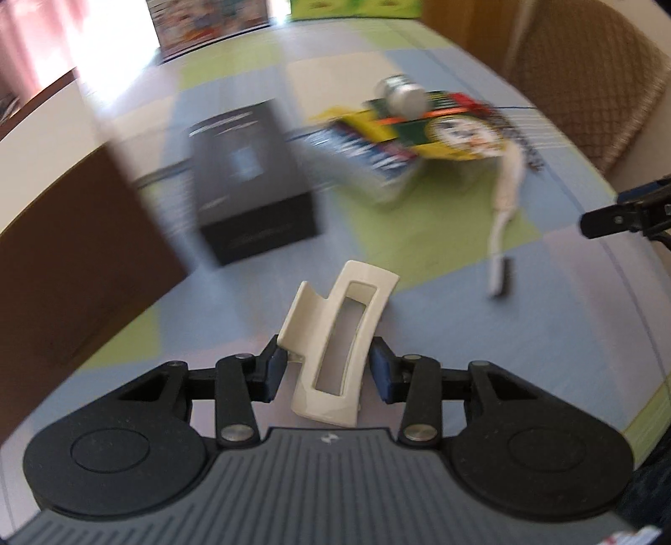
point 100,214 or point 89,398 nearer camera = Point 100,214
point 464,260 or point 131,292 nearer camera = Point 131,292
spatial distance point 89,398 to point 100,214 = 5.1 inches
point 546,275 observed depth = 7.5 inches
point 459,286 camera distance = 7.4 inches
